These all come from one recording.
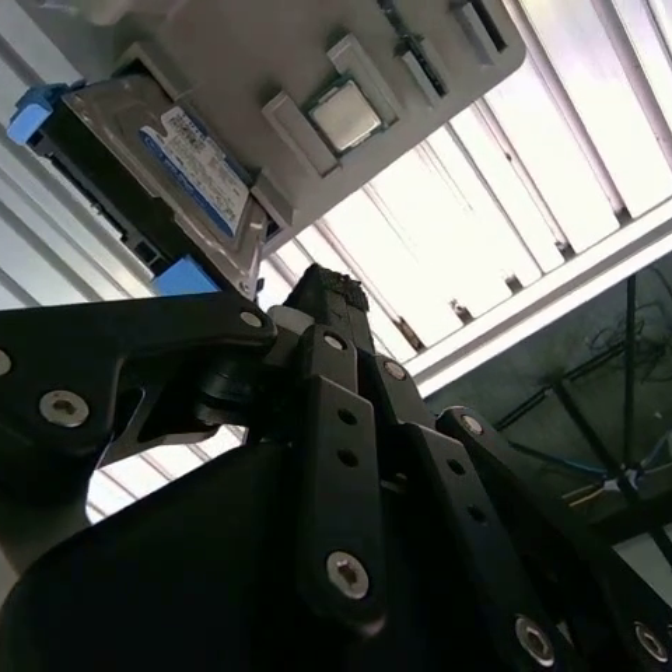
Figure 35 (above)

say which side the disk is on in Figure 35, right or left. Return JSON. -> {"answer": "left"}
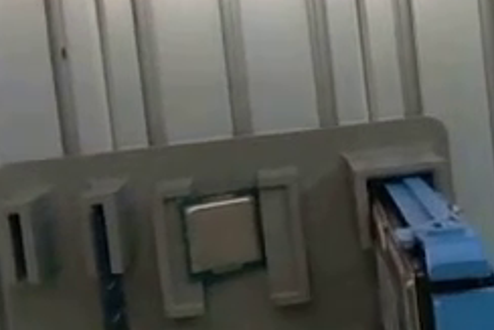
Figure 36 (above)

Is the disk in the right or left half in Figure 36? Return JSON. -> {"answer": "right"}
